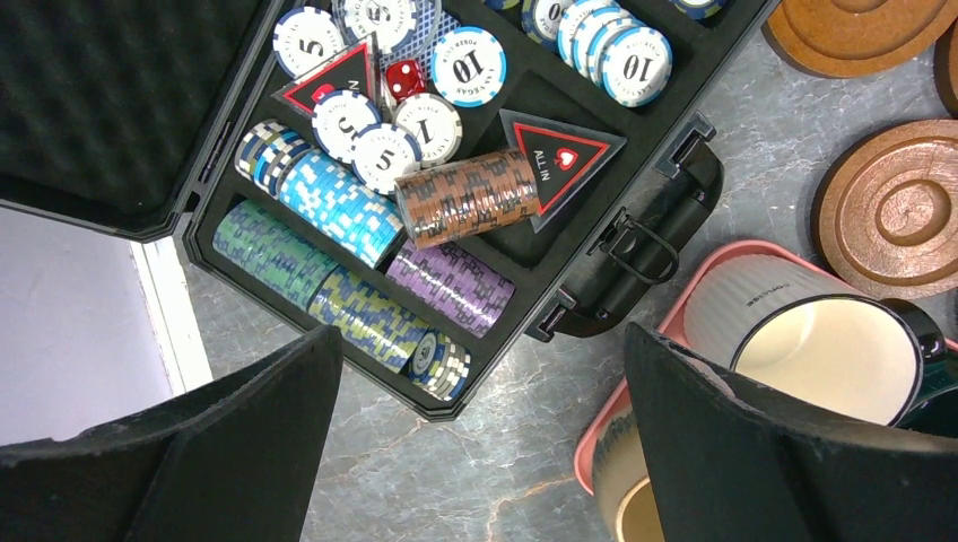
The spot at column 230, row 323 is 0.0in above the table.
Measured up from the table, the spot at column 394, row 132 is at 2.4in.
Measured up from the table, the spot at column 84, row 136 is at 3.1in.
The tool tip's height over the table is 7.5in.
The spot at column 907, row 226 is 0.0in above the table.
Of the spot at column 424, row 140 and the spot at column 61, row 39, the spot at column 61, row 39 is higher.
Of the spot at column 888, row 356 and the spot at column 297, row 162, the spot at column 888, row 356 is higher.
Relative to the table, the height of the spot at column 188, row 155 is 2.0in.
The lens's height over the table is 13.0in.
